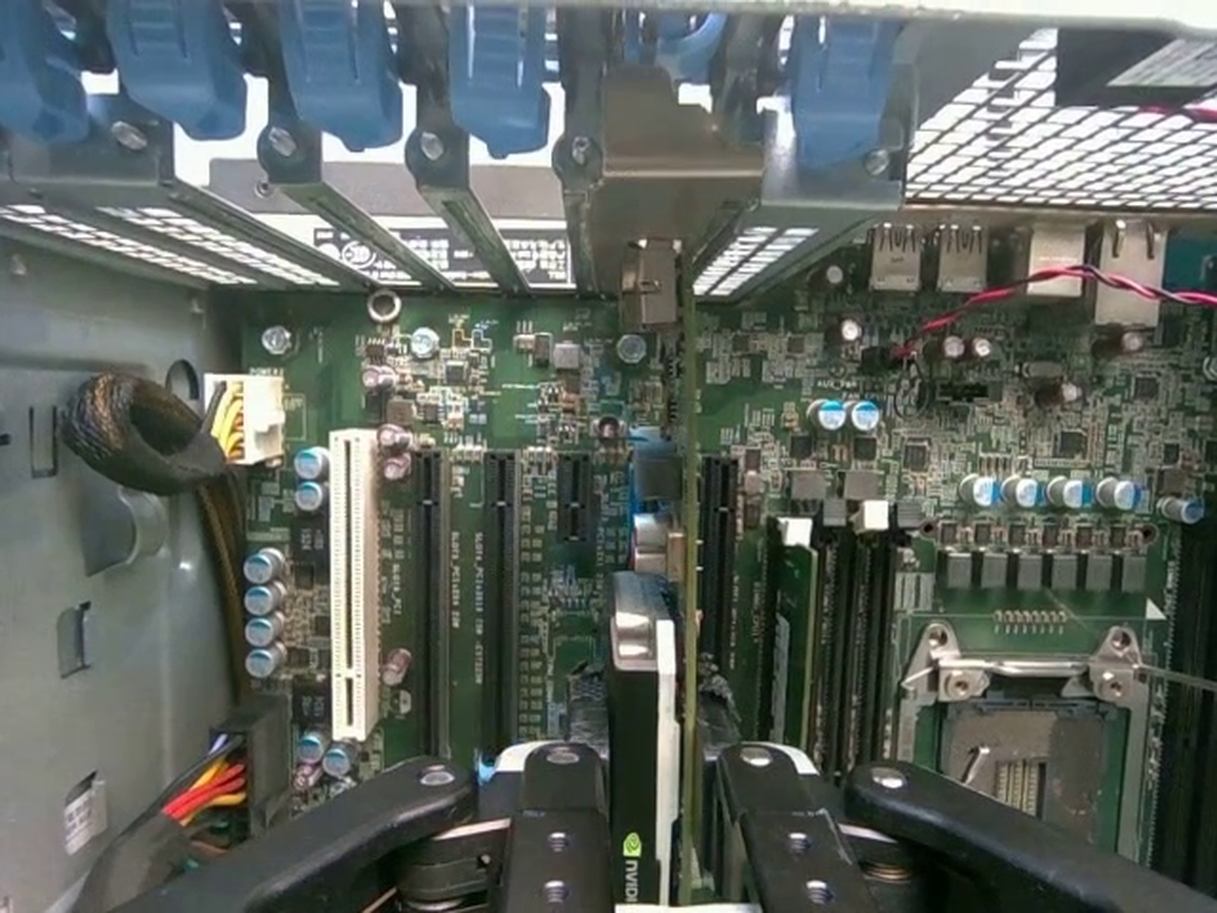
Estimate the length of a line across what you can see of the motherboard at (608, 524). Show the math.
Physical size ≈ 27.2 cm
Endpoints: (250, 504), (1178, 557)
Apparent size = √((1178 - 250)² + (557 - 504)²) = 930 px
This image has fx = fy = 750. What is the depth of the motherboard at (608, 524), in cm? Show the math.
Depth = focal length × physical size / apparent size = 750 × 27.2 / 930 = 21.9 cm
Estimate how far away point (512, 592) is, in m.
0.216
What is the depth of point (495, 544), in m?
0.215
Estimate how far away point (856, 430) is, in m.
0.215
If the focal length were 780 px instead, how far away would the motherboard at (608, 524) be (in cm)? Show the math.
Depth = focal length × physical size / apparent size = 780 × 27.2 / 930 = 22.8 cm
